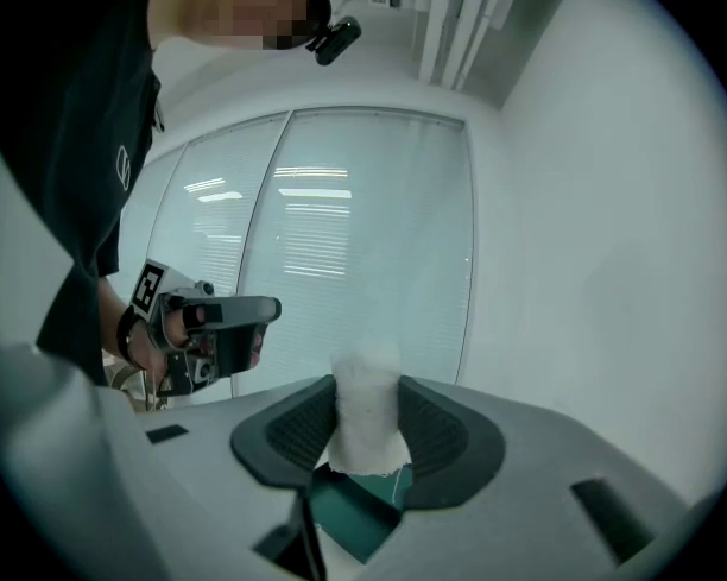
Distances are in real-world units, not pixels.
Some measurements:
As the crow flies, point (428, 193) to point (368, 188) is 28.0 cm.
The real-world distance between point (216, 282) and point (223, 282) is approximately 5.6 cm.
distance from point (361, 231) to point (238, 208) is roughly 71.8 cm
